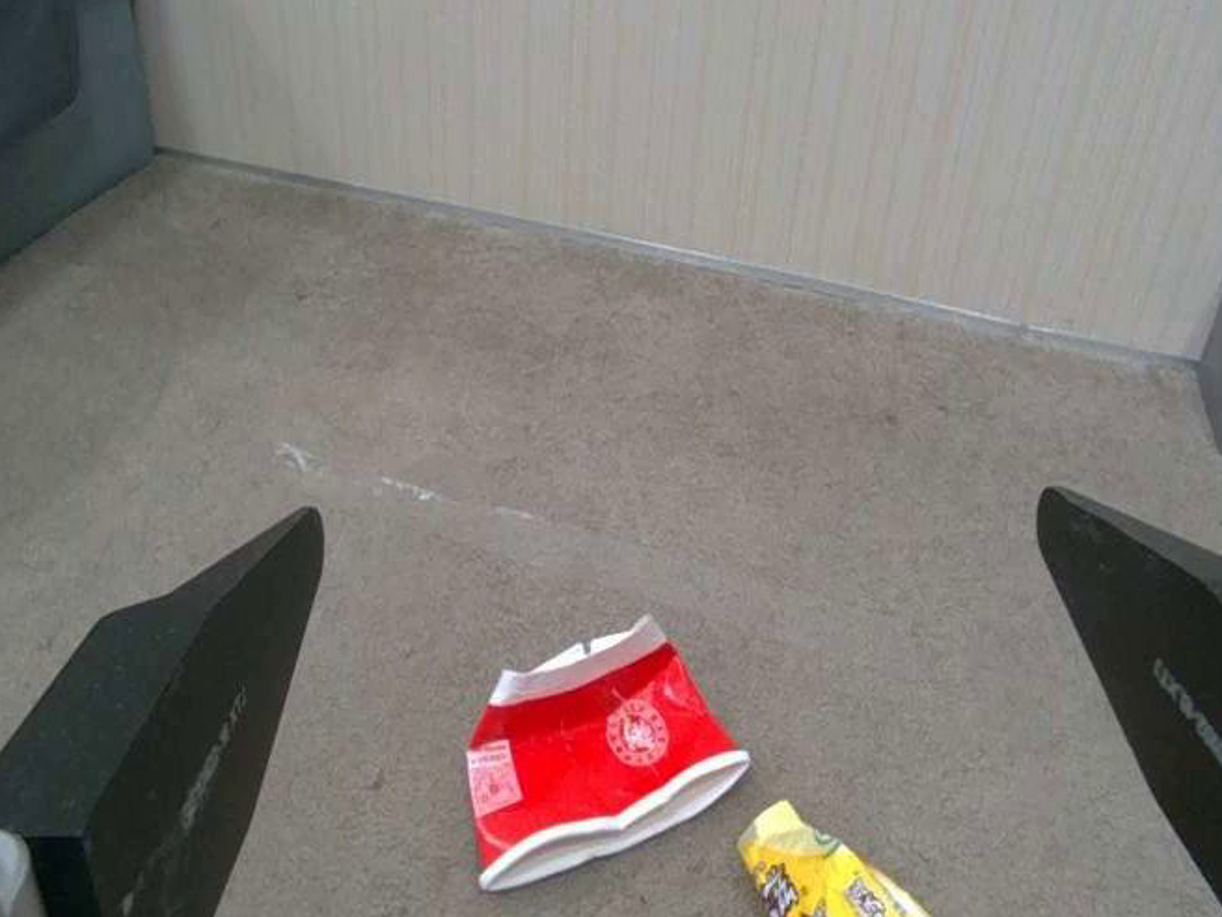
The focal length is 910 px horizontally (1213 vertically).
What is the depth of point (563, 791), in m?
0.535
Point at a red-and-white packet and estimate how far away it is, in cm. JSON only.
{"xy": [597, 752], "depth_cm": 55.3}
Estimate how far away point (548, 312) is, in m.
0.950
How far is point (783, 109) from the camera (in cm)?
96.4
